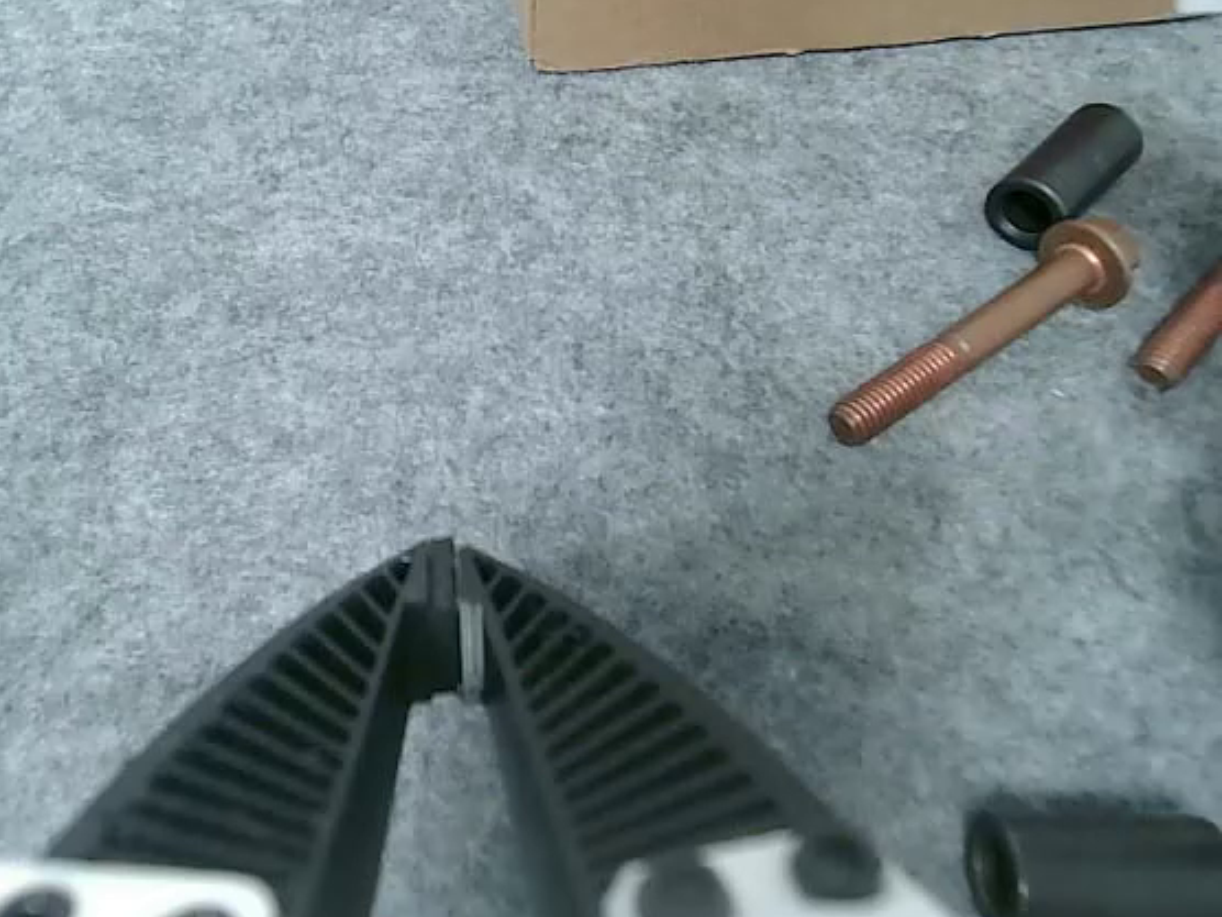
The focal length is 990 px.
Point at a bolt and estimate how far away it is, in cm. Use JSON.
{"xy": [979, 337], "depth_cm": 20.0}
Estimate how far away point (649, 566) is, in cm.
18.5
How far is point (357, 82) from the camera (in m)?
0.249
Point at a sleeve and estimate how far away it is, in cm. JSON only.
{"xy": [1064, 174], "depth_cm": 21.2}
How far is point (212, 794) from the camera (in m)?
0.087
